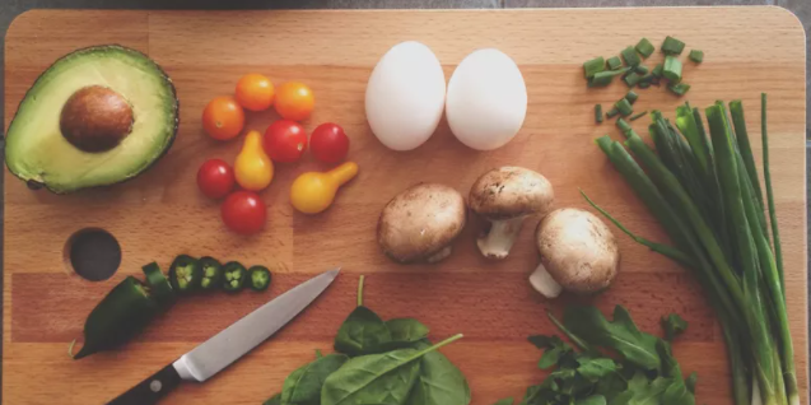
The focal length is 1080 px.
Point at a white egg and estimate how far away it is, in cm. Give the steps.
Pixel: (405, 96)
Edges: (396, 149), (414, 42)
Apparent span = √((414 − 396)² + (149 − 42)²) = 109 px
True span ≈ 5.7 cm
Distance from the camera = focal length × true span ÷ apparent span = 1080 × 5.7 ÷ 109 = 56.5 cm
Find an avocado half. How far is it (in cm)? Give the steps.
Pixel: (92, 120)
Edges: (7, 164), (171, 80)
Apparent span = √((171 − 7)² + (164 − 80)²) = 184 px
True span ≈ 9.7 cm
Distance from the camera = focal length × true span ÷ apparent span = 1080 × 9.7 ÷ 184 = 56.9 cm
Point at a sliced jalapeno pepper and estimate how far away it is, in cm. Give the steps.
Pixel: (117, 317)
Edges: (74, 358), (148, 289)
Apparent span = √((148 − 74)² + (358 − 289)²) = 101 px
True span ≈ 5.6 cm
Distance from the camera = focal length × true span ÷ apparent span = 1080 × 5.6 ÷ 101 = 59.9 cm
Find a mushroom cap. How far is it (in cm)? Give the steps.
Pixel: (420, 222)
Edges: (381, 246), (462, 198)
Apparent span = √((462 − 381)² + (246 − 198)²) = 94 px
True span ≈ 5.1 cm
Distance from the camera = focal length × true span ÷ apparent span = 1080 × 5.1 ÷ 94 = 58.6 cm
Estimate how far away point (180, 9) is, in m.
0.61
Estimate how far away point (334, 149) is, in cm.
59.6
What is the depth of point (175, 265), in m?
0.60
